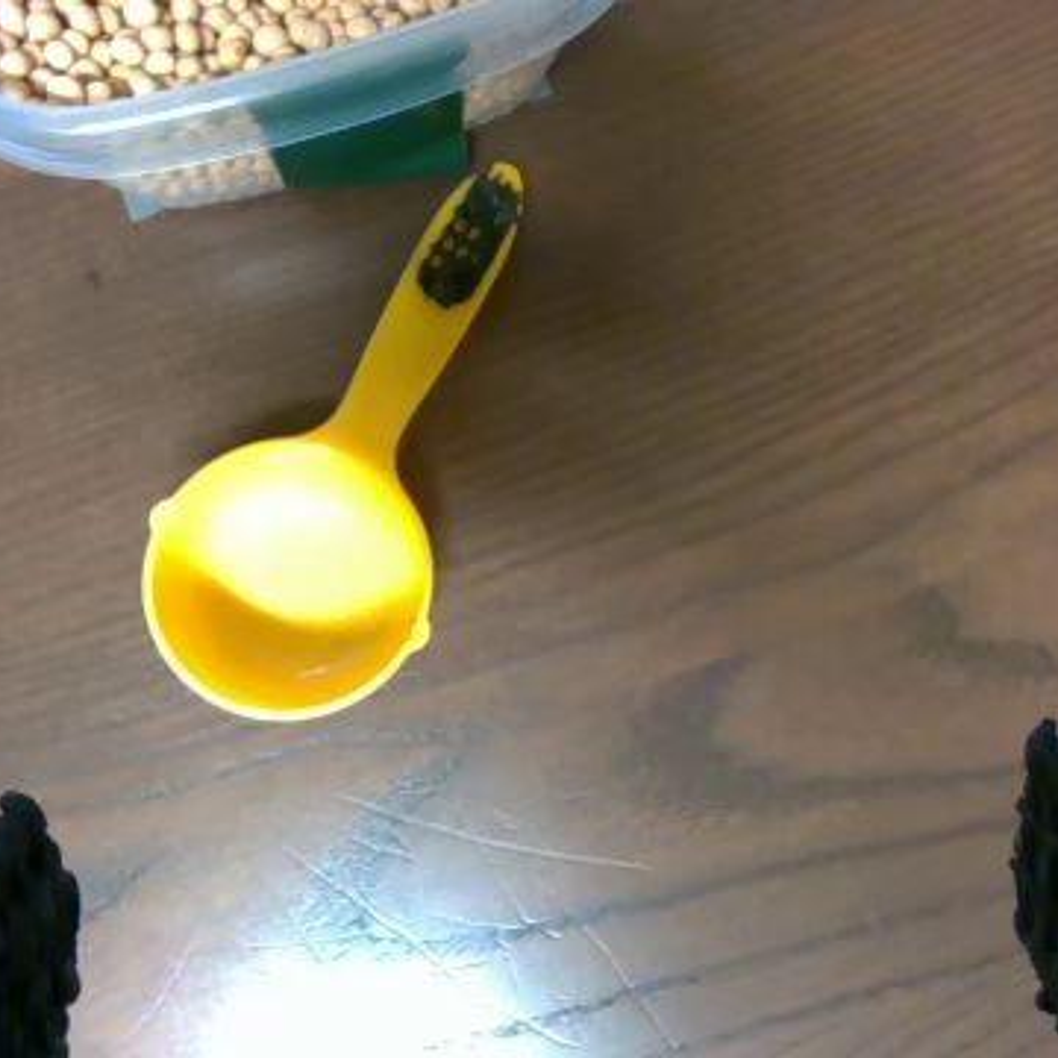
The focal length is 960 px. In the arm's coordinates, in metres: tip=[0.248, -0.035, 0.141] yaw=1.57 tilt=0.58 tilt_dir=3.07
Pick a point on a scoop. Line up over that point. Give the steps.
Scoop: pixel (289, 592)
Going straight down, the gripper lands at: (483, 747)
Gap right in the image ≈ -0.047 m
Gap up in the image ≈ 0.038 m
Image right, in the arm's axes = (cos(yaw), sin(yaw)) = (cos(1.57), sin(1.57)) = (0.001, 1.000)
Image up, in the arm's axes = (-sin(yaw), cos(yaw)) = (-1.000, 0.001)
Move = gap right * image right + gap up * image up = -0.047 * (0.001, 1.000) + 0.038 * (-1.000, 0.001) = (-0.038, -0.047) m
Goal = tip + move = (0.248, -0.035) + (-0.038, -0.047) = (0.210, -0.082) m
Length of the move = sqrt((-0.038)^2 + (-0.047)^2) = 0.060 m
Lined up before moving (within 0.02 m)? 0.060 >= 0.02, so no
